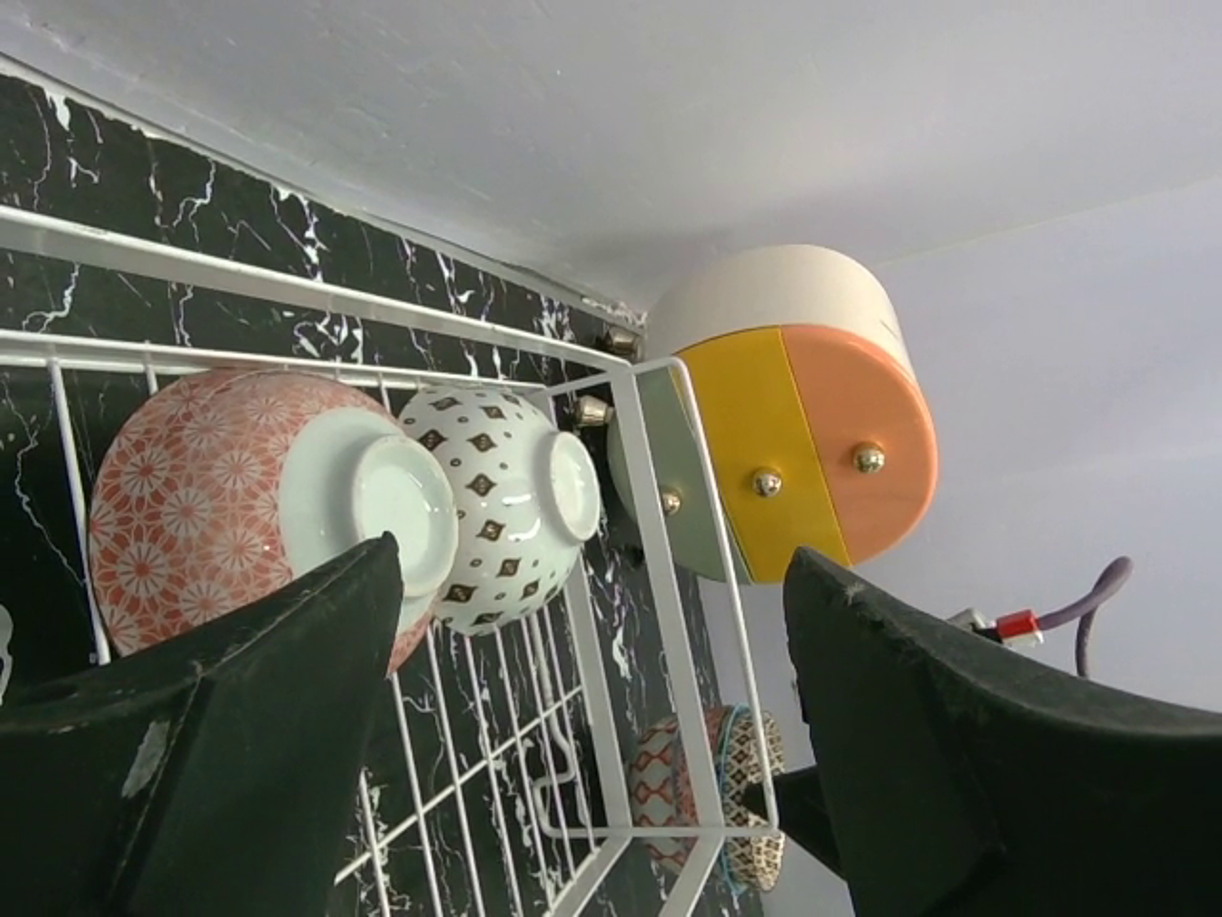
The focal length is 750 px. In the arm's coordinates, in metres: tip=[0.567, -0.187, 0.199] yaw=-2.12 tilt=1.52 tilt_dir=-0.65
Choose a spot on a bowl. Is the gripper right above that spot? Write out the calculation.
Bowl: at (243, 476)
Spot straight below the gripper: (33, 669)
Error right in the image ≈ -0.013 m (as if seen from straight overhead; perspective puts the point's pixel right of the landing spot)
Error up in the image ≈ 0.037 m
Image right, in the arm's axes = (cos(yaw), sin(yaw)) = (cos(-2.12), sin(-2.12)) = (-0.522, -0.853)
Image up, in the arm's axes = (-sin(yaw), cos(yaw)) = (0.853, -0.522)
Move = error right × image right + error up × image up = -0.013 × (-0.522, -0.853) + 0.037 × (0.853, -0.522) = (0.038, -0.008) m
Target = tip + move = (0.567, -0.187) + (0.038, -0.008) = (0.605, -0.195) m
Length of the move = √(0.038² + (-0.008)²) = 0.039 m
Lined up (within 0.02 m)? 0.039 ≥ 0.02, so no
